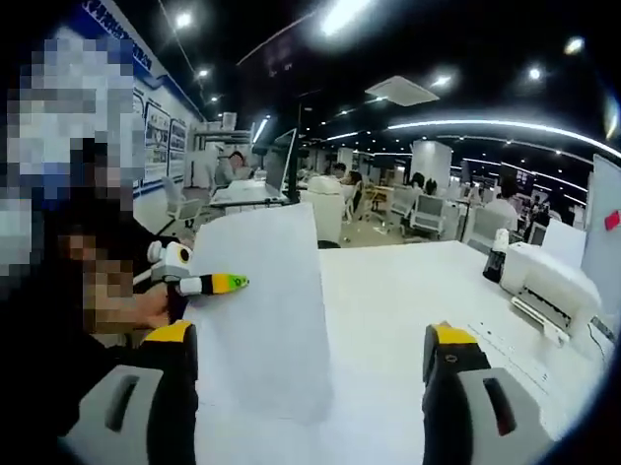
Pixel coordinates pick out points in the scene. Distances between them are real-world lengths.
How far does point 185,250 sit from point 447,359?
1.194 feet

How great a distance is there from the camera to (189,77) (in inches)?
94.86

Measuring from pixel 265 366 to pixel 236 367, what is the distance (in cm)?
4.1

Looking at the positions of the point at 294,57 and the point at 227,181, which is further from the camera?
the point at 227,181

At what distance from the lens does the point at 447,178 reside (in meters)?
4.59

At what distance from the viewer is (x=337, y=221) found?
2136mm

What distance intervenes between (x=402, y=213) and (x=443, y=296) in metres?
3.16

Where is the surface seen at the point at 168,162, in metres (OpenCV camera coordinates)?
(-2.289, -1.143, 2.626)

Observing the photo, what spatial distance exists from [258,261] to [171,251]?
0.15 m

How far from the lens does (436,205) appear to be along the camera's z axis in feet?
8.14

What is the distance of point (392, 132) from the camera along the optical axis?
4632 mm

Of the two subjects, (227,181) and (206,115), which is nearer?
(227,181)

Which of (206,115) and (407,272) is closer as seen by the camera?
(407,272)

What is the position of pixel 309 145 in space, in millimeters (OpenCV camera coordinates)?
(-37, -2197, 4906)

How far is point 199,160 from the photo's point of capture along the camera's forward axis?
12.079ft

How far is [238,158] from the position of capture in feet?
10.84

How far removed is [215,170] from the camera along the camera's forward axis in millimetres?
3169

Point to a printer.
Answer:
(545,291)
